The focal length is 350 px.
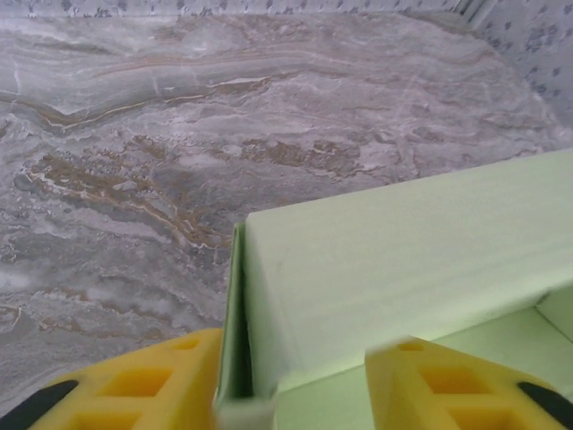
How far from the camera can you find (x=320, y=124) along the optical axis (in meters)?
0.360

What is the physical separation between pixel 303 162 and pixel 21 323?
238 mm

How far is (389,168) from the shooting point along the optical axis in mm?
355

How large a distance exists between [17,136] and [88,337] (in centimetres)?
16.6

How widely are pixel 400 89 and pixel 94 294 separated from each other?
39.3 centimetres

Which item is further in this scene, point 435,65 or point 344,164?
point 435,65

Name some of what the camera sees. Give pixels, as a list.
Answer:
- paper box [385,270]

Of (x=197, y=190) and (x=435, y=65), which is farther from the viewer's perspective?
(x=435, y=65)

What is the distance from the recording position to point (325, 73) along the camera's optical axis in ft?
1.335

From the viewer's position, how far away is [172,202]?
27.1 cm

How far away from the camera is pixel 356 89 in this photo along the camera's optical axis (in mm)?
407

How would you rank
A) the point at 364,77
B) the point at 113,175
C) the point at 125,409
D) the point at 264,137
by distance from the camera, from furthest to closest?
the point at 364,77
the point at 264,137
the point at 113,175
the point at 125,409

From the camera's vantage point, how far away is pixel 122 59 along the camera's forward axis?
0.330 meters

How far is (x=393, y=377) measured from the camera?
0.071 meters

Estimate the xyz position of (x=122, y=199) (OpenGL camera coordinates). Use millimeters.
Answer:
(-126, 12, -261)

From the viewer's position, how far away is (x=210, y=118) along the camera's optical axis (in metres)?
0.324

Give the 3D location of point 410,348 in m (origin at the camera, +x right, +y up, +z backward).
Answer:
(0.026, -0.029, -0.077)

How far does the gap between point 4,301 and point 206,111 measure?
8.32 inches
